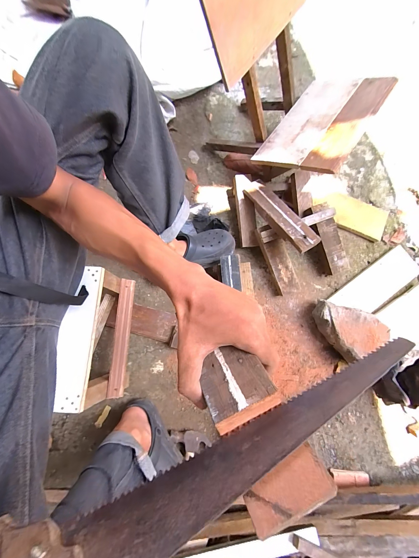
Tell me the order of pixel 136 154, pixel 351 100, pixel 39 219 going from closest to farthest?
1. pixel 39 219
2. pixel 136 154
3. pixel 351 100

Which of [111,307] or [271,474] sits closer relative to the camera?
[271,474]

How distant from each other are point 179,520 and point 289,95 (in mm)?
961

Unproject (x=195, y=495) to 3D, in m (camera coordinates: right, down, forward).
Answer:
(-0.010, 0.153, 0.164)

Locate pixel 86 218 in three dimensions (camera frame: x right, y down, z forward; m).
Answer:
(-0.153, -0.076, 0.289)

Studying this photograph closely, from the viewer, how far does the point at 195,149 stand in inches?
32.78

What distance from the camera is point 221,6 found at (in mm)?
417

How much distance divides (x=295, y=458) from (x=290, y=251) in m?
0.671

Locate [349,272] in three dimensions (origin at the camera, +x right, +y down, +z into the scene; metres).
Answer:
(0.458, -0.021, 0.759)

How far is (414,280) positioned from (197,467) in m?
0.910

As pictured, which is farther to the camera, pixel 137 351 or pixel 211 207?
pixel 211 207

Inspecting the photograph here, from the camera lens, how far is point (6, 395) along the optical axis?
0.297 metres

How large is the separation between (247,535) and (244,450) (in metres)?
0.631

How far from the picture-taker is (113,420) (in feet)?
2.098

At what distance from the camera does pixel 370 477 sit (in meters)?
0.628

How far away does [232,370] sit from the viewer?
0.218 meters

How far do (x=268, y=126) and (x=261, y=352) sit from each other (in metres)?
0.920

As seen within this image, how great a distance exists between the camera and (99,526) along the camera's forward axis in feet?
0.544

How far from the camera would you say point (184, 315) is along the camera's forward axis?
9.54 inches

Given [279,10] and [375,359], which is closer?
[375,359]

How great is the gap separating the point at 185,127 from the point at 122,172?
570mm

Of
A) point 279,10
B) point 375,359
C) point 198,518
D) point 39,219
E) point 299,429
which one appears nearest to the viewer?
point 198,518

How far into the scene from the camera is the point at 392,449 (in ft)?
2.156
